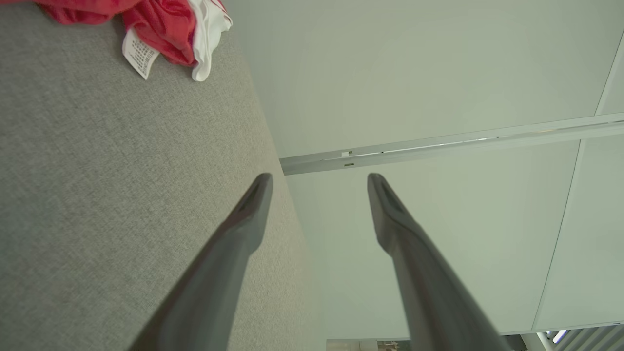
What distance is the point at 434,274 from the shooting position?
6.2 cm

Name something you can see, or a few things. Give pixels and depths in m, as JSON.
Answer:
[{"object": "garment", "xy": [166, 24], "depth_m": 0.149}]

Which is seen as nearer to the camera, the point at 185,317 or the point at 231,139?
the point at 185,317

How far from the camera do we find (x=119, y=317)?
0.135m

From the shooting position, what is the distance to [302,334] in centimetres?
43.5

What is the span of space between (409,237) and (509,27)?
2.487 ft

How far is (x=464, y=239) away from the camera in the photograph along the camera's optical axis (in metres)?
0.936

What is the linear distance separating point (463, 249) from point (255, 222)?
3.719 ft

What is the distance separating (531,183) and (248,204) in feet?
3.433

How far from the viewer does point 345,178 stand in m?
0.853

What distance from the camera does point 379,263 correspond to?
1.060 meters

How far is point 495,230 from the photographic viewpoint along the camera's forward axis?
0.903m

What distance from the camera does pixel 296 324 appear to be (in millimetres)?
408

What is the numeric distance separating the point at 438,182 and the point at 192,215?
82.3 cm

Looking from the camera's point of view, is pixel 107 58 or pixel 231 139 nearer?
pixel 107 58

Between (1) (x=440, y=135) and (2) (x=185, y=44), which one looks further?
(1) (x=440, y=135)

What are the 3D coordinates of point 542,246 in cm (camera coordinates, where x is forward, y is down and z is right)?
(92.1, 32.5, 92.7)

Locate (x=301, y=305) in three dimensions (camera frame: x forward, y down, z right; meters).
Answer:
(0.450, 0.265, -0.020)
